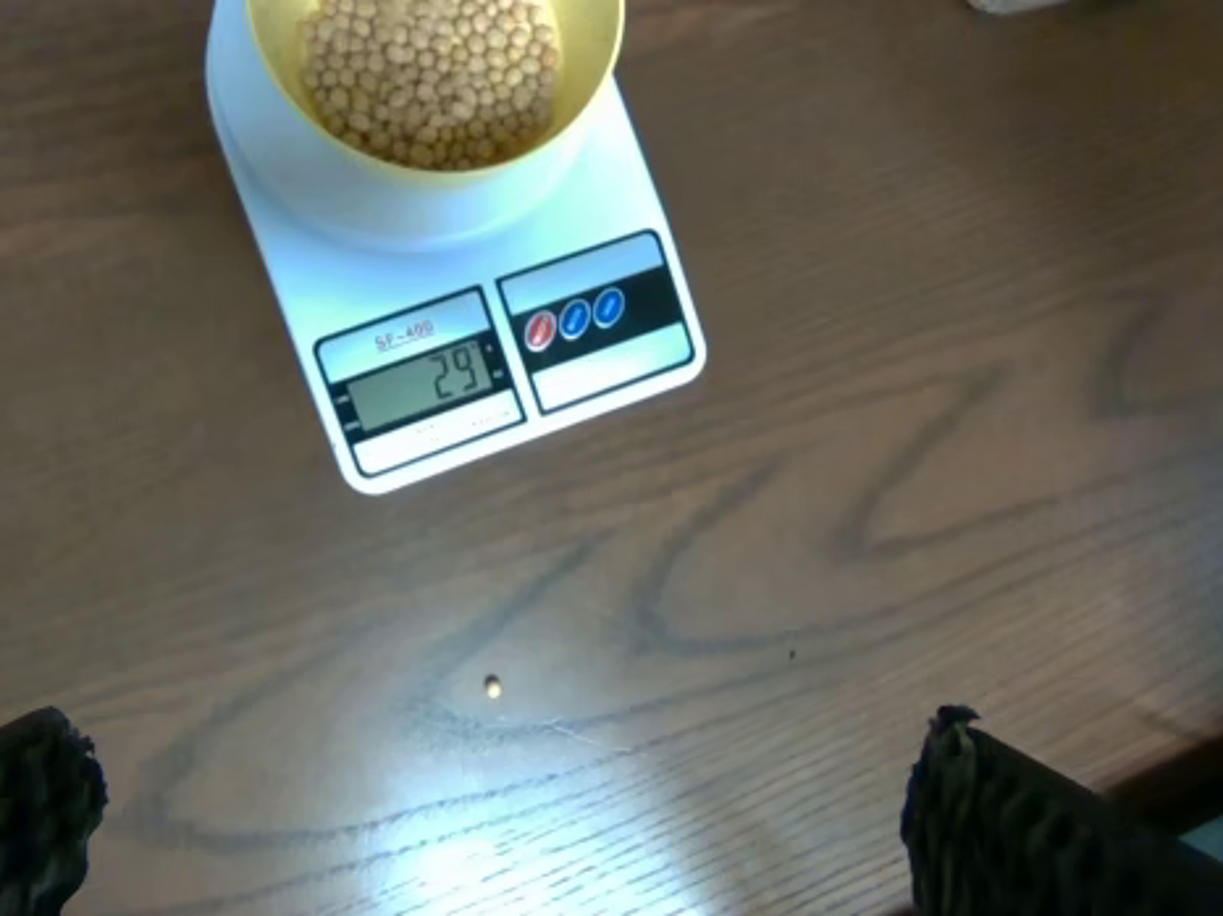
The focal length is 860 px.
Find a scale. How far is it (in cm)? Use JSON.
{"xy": [489, 313], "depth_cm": 32.9}
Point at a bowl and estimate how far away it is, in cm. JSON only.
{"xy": [594, 38], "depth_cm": 28.7}
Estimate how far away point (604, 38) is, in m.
0.28
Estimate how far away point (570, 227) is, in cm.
33.1
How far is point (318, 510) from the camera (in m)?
0.34
